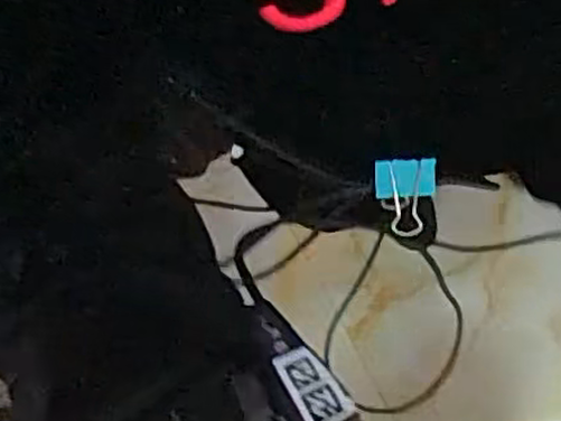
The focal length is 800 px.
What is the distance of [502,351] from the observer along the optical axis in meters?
1.24

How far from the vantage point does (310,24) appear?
0.25 meters

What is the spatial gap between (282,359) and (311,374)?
1.4cm

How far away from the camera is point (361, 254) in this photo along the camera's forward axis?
1.24 metres

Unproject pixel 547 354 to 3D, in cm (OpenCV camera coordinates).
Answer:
(41.6, 22.6, 120.6)

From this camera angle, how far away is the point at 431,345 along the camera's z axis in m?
1.20

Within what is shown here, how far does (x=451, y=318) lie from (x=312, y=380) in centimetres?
87.5

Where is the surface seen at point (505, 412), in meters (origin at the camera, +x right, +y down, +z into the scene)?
(0.350, 0.315, 1.209)

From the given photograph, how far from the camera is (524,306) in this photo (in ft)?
4.05

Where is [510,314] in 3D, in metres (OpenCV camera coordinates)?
(0.368, 0.167, 1.244)

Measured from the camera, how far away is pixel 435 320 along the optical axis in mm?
1202

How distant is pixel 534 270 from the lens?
1.24 m

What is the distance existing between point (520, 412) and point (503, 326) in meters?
0.14

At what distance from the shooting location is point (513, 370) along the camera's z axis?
1.22 metres

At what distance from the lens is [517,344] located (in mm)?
1230
